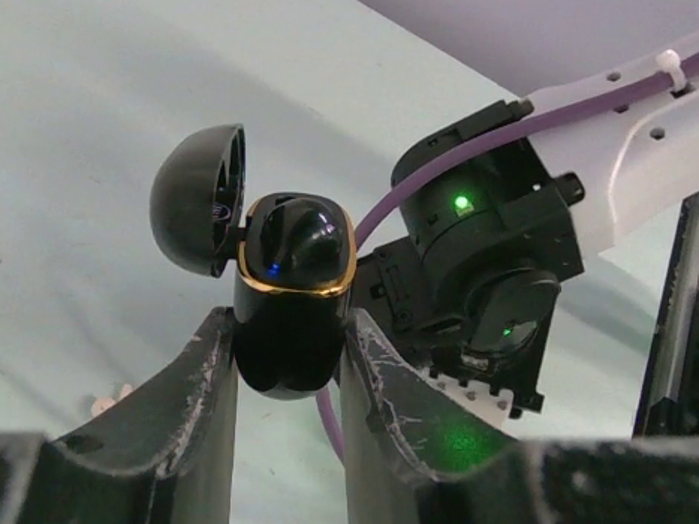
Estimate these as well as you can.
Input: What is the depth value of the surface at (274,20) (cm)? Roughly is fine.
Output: 73 cm
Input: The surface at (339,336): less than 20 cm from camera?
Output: yes
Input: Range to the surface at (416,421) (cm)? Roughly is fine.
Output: 9 cm
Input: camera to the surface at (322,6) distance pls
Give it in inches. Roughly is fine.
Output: 31 in
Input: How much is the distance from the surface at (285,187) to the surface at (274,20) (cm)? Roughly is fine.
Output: 27 cm
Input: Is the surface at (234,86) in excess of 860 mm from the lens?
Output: no
